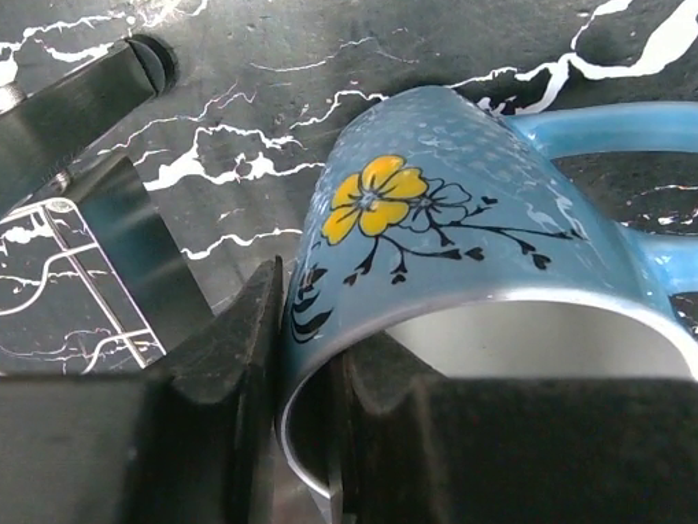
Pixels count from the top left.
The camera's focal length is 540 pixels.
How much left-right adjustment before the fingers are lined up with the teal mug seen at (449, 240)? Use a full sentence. I need to move sideways to line up with the teal mug seen at (449, 240), and the move is 25 mm right.
